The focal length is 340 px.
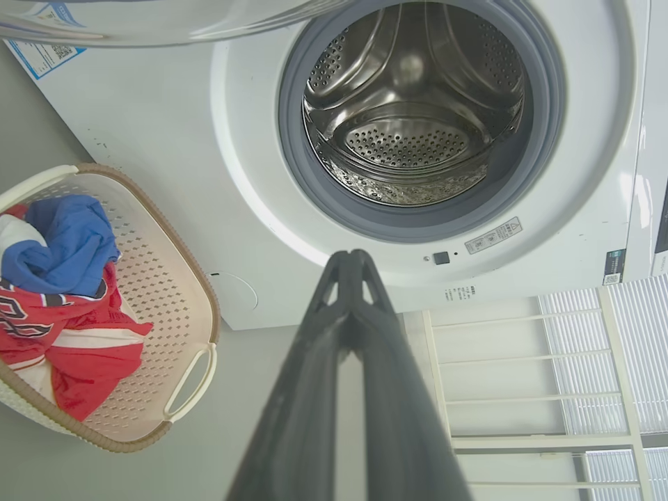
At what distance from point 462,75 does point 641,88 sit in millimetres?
188

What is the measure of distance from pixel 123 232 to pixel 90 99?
18.3 cm

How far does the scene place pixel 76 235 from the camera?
0.35m

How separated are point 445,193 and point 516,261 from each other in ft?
0.48

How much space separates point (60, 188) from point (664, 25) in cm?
64.2

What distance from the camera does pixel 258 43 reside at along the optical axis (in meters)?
0.39

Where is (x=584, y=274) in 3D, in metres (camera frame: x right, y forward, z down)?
(0.364, 0.468, 0.035)

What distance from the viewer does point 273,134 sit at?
0.45 m

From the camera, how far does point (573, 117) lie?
1.195ft

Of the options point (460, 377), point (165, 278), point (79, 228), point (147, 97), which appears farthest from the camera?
point (460, 377)

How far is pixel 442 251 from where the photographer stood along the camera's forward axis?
51.2 centimetres

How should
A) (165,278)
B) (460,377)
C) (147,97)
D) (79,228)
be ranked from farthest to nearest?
(460,377), (165,278), (147,97), (79,228)

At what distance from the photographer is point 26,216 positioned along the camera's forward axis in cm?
35.9

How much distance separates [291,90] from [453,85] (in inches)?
7.77

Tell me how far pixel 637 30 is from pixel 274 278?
0.56 metres

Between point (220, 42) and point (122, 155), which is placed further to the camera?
point (122, 155)

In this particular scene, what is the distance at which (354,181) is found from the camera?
1.663ft

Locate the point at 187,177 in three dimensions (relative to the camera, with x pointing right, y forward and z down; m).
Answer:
(-0.212, 0.500, -0.107)

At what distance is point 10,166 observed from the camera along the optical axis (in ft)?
1.43

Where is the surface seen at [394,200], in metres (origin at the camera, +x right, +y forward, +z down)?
(0.092, 0.512, -0.077)

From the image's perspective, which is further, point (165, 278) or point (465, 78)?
point (165, 278)

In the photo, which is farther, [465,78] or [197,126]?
[197,126]

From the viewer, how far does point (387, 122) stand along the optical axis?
1.474 ft
